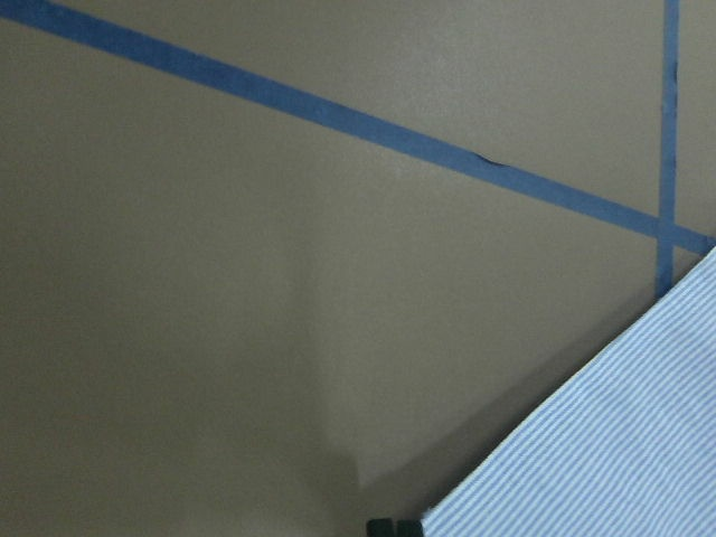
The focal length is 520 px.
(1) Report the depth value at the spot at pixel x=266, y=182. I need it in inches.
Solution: Approximately 6.6 in.
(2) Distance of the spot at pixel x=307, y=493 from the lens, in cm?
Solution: Approximately 15.8 cm.
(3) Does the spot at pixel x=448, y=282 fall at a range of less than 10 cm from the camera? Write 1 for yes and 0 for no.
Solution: 0
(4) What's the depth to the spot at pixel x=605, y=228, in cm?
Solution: Approximately 21.3 cm.
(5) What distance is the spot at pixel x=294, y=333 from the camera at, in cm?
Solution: Approximately 16.5 cm.
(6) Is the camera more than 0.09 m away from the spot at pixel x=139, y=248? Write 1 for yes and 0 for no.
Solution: 1
